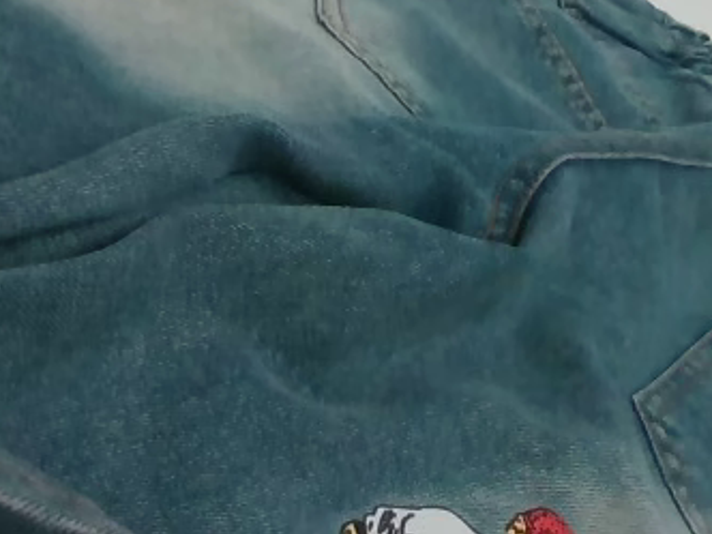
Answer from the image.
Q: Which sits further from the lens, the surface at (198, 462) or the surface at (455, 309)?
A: surface at (455, 309)
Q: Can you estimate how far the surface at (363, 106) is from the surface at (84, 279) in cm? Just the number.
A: 15.1
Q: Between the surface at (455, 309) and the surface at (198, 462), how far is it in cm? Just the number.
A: 9.4
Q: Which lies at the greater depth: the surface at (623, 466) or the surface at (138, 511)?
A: surface at (623, 466)
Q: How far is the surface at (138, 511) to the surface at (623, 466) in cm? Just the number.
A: 14.5
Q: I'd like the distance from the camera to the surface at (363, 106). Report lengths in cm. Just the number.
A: 37.2
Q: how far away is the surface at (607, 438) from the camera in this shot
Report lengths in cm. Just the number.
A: 32.7
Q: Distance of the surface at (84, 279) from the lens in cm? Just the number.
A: 23.8
